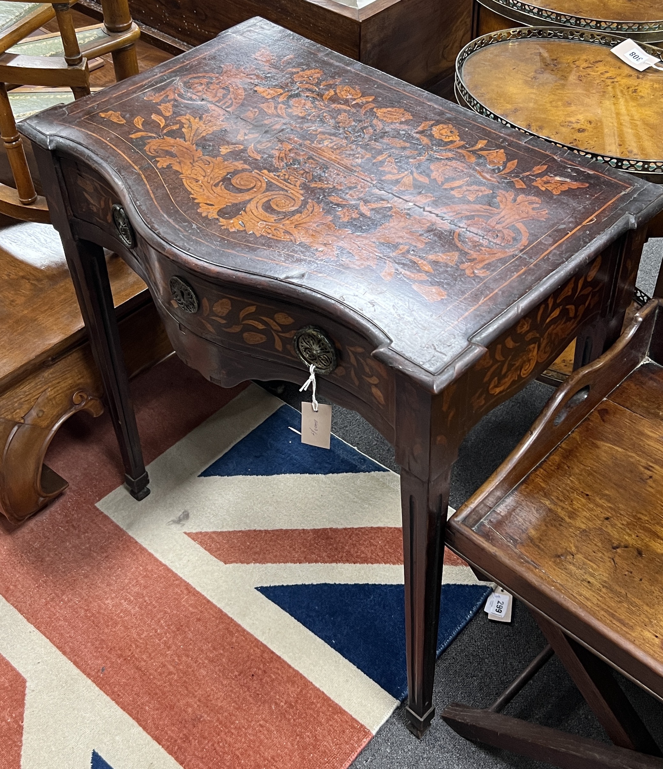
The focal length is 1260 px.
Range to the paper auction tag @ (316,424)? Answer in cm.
162 cm
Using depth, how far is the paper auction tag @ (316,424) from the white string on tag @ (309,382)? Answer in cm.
8 cm
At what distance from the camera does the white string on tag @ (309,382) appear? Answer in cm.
156 cm
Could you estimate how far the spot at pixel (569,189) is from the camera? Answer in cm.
159 cm
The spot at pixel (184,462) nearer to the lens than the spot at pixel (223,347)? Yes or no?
no
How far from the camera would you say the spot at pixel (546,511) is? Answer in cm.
154 cm
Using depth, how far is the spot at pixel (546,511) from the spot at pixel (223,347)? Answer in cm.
46 cm
